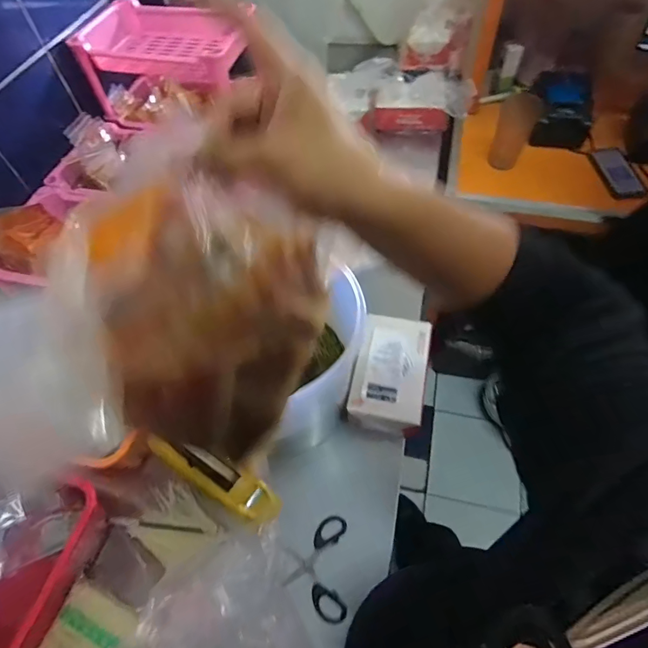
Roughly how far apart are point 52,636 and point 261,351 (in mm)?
536

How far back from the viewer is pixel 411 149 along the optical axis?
114.9 centimetres

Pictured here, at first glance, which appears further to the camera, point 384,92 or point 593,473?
point 384,92

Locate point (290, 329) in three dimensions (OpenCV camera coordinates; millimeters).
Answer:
(-23, 4, 296)

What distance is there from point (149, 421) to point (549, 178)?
42.80 inches

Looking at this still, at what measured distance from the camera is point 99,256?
0.278m

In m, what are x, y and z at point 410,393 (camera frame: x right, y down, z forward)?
(0.132, 0.106, 0.650)

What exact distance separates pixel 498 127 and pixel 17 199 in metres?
1.051

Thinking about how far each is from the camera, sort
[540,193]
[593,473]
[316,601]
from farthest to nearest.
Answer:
[540,193] → [316,601] → [593,473]

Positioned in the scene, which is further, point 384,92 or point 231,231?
point 384,92

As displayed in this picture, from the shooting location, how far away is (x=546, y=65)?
4.391ft

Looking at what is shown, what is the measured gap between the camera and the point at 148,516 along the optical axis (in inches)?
22.97

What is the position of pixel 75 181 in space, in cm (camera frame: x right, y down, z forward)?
(-47.0, -26.9, 80.4)

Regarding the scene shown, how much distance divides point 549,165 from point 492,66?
1.159 feet

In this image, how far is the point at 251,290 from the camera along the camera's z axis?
0.874 feet

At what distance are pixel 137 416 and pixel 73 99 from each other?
2.683 feet

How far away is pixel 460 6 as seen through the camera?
123.4cm

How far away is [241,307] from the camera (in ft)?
0.872

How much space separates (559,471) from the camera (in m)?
0.262

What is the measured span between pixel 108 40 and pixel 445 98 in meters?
0.753

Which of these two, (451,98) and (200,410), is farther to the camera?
(451,98)

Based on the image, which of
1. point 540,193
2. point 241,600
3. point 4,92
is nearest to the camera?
point 241,600

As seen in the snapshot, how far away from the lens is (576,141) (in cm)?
106.2
